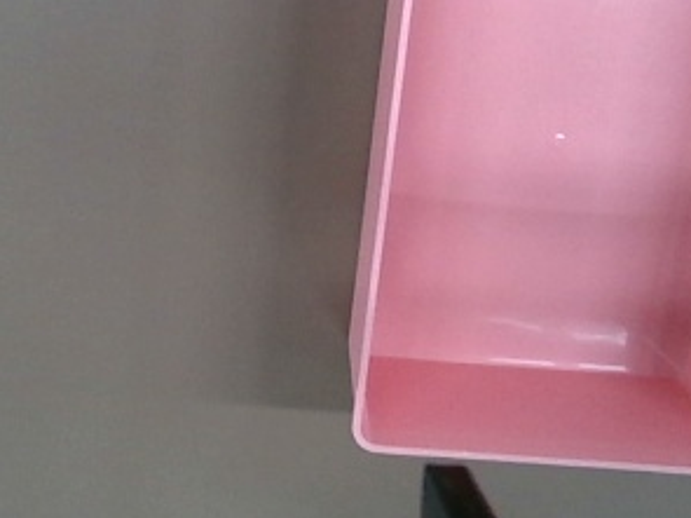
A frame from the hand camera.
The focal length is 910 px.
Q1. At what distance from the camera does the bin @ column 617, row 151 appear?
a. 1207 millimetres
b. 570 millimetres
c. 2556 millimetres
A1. b

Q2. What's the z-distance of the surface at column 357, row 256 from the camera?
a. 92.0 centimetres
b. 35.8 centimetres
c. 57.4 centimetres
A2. c

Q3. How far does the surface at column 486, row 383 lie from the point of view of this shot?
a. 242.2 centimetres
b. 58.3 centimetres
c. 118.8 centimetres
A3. b

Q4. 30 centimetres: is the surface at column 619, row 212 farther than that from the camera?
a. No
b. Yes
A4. b

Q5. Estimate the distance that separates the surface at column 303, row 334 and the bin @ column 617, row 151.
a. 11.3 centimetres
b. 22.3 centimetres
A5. b

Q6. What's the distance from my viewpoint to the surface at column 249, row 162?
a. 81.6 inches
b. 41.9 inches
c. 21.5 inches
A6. c

